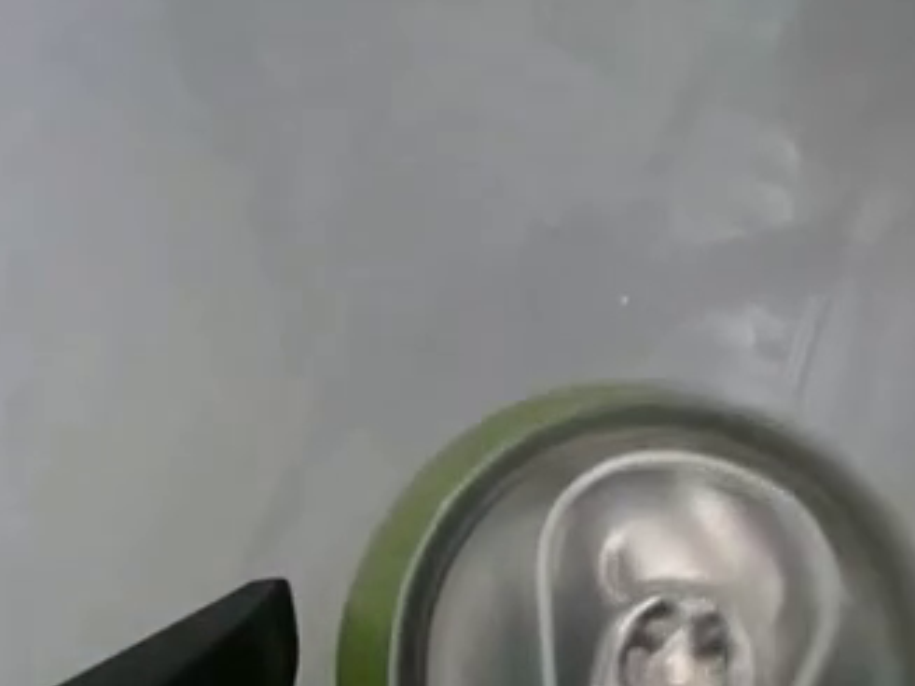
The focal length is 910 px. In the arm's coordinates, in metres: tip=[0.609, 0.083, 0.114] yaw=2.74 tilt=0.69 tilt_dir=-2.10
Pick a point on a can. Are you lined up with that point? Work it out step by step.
Can: at (647, 662)
Spot straight below the gripper: (613, 636)
Error right in the image ≈ 0.000 m
Error up in the image ≈ -0.005 m
Image right, in the arm's axes = (cos(yaw), sin(yaw)) = (cos(2.74), sin(2.74)) = (-0.920, 0.391)
Image up, in the arm's axes = (-sin(yaw), cos(yaw)) = (-0.391, -0.920)
Move = error right × image right + error up × image up = 0.000 × (-0.920, 0.391) + (-0.005) × (-0.391, -0.920) = (0.002, 0.005) m
New position = tip + move = (0.609, 0.083) + (0.002, 0.005) = (0.611, 0.088) m
Distance to move = √(0.002² + 0.005²) = 0.005 m
Lined up (within 0.02 m)? 0.005 < 0.02, so yes
